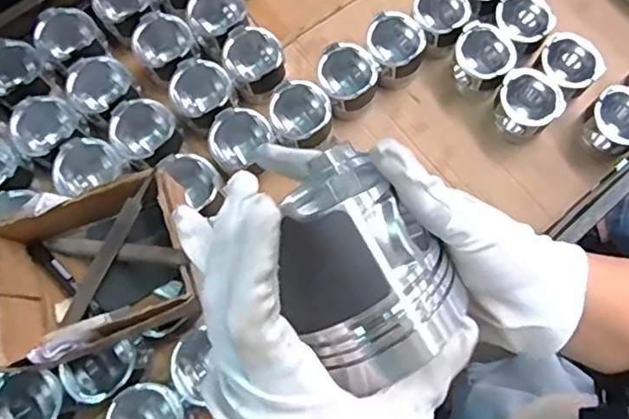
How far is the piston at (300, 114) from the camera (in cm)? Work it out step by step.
Opposite edges: (301, 80), (301, 148)
True size ≈ 9.6 cm
Size in the image = 148 - 80 = 68 px
Focal length ≈ 580 px
Depth = focal length * true size / size in the image = 580 * 9.6 / 68 = 81.9 cm
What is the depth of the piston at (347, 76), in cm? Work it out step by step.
Opposite edges: (347, 42), (347, 119)
True size ≈ 11.3 cm
Size in the image = 119 - 42 = 77 px
Depth = focal length * true size / size in the image = 580 * 11.3 / 77 = 85.1 cm
